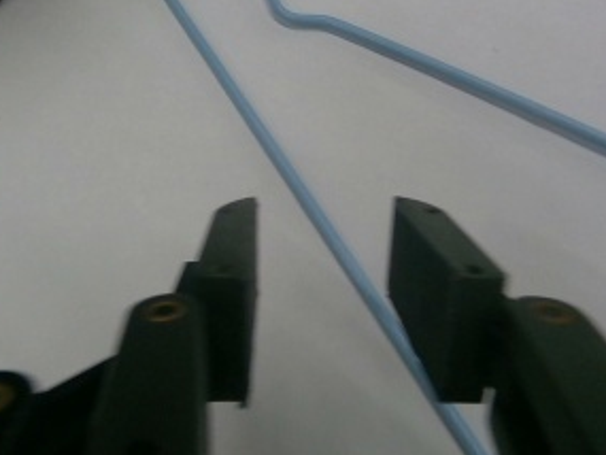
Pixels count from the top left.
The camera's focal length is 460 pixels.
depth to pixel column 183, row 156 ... 7 inches
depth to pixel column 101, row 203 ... 7 inches
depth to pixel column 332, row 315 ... 6 inches
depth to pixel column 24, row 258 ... 7 inches
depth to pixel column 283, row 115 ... 7 inches
